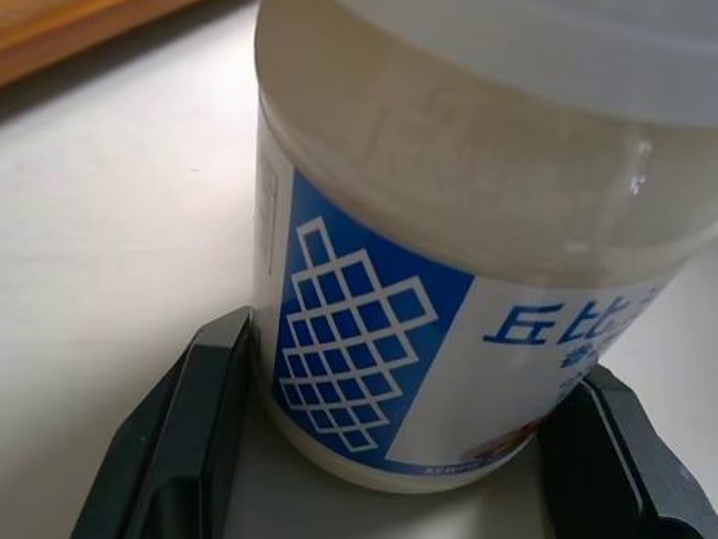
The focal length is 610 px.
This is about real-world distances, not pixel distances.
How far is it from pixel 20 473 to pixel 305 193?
72mm

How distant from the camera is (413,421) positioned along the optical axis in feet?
0.252

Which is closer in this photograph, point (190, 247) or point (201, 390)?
point (201, 390)

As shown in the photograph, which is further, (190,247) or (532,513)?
(190,247)

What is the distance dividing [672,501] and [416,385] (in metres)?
0.033

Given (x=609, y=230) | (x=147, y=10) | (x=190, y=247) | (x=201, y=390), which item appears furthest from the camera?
(x=147, y=10)

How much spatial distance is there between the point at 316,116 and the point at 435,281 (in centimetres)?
2.0

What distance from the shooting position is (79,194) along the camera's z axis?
5.81 inches

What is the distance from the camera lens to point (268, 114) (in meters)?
0.066

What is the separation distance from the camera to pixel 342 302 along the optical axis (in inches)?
2.72

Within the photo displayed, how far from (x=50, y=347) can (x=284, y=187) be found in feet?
0.241

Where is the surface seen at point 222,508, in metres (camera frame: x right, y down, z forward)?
(-0.018, 0.032, 0.081)

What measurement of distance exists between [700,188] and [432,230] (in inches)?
1.03

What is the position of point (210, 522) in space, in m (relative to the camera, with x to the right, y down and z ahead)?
(-0.018, 0.031, 0.072)

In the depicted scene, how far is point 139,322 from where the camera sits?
0.396ft

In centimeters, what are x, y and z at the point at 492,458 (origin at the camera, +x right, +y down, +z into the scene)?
(1.9, 2.7, 8.7)

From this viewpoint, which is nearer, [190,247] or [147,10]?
[190,247]

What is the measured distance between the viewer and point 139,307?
0.405 feet

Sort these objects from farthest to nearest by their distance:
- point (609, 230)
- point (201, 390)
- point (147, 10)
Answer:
point (147, 10)
point (201, 390)
point (609, 230)

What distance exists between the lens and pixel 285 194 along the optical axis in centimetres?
6.8

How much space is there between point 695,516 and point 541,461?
36 millimetres

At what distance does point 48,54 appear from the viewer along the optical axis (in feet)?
0.548

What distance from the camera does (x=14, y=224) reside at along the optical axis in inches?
5.50
